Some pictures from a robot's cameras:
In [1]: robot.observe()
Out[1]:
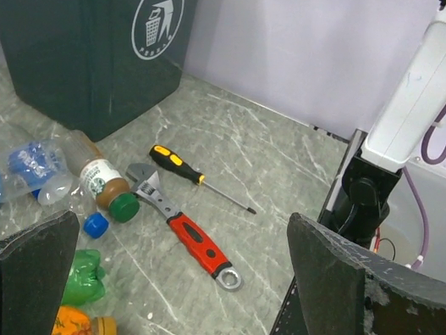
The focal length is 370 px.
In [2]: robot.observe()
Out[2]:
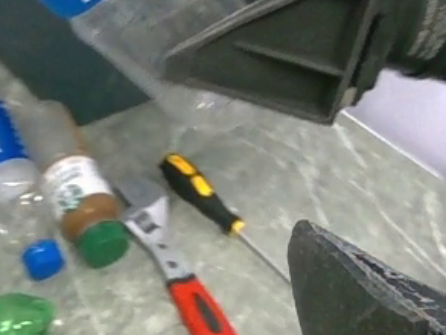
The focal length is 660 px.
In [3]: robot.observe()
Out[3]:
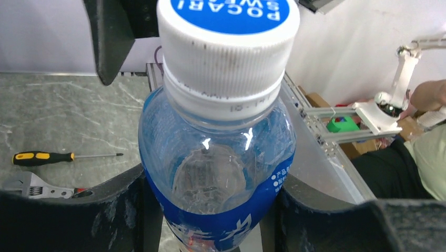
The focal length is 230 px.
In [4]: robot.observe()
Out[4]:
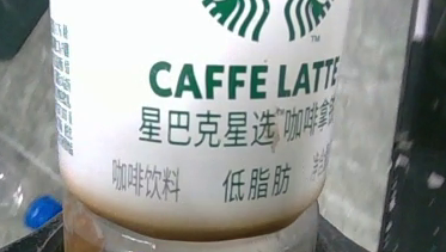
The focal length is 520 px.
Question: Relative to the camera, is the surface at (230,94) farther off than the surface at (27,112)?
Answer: no

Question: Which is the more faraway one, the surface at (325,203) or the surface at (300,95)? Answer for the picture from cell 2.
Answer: Depth comparison of the surface at (325,203) and the surface at (300,95): the farther is the surface at (325,203).

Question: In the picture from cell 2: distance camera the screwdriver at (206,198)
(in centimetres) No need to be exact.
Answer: Along the camera's viewing axis, the screwdriver at (206,198) is 63 centimetres out.

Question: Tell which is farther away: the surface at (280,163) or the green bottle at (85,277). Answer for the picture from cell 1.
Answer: Checking the surface at (280,163) against the green bottle at (85,277), the farther from the camera turns out to be the surface at (280,163).

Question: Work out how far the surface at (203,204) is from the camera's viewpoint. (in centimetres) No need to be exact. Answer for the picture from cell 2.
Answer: The surface at (203,204) lies at roughly 63 centimetres from the camera.

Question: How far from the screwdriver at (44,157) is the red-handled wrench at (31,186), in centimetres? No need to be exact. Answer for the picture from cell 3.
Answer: The Euclidean distance from the red-handled wrench at (31,186) to the screwdriver at (44,157) measures 6 centimetres.

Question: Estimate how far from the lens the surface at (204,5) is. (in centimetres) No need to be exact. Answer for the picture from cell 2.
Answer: The z-distance from the camera to the surface at (204,5) is 29 centimetres.

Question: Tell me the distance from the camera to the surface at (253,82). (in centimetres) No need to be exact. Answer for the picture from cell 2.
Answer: As far as I can tell, the surface at (253,82) is 30 centimetres from the camera.

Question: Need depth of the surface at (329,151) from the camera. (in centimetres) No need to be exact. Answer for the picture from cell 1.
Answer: Along the camera's viewing axis, the surface at (329,151) is 74 centimetres out.

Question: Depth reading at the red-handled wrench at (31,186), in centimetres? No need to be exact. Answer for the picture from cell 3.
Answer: Relative to the camera, the red-handled wrench at (31,186) sits at a depth of 43 centimetres.

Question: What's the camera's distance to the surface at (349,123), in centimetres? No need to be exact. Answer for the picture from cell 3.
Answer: The distance between the lens and the surface at (349,123) is 87 centimetres.

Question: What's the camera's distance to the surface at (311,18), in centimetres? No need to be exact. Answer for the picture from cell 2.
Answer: The surface at (311,18) appears at a camera distance of 29 centimetres.

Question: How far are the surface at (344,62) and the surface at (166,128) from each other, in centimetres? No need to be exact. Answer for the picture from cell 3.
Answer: The surface at (166,128) lies at a distance from the surface at (344,62) of about 161 centimetres.

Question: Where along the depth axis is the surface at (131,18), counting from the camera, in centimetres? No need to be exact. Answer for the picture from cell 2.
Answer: Measured from the camera, the surface at (131,18) is 28 centimetres away.

